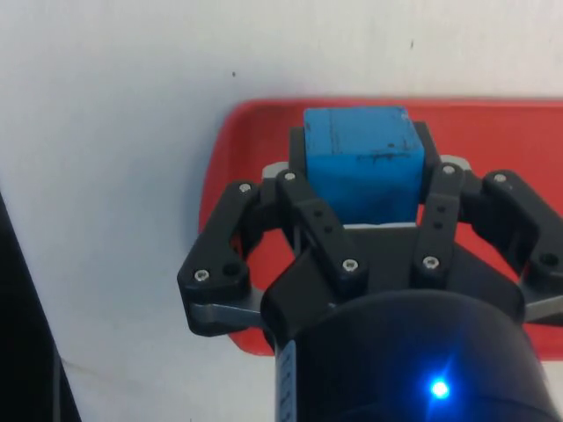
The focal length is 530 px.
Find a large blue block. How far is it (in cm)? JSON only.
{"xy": [356, 171], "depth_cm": 19.2}
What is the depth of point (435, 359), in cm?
10.5
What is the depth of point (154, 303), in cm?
47.9
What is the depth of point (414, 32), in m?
0.334
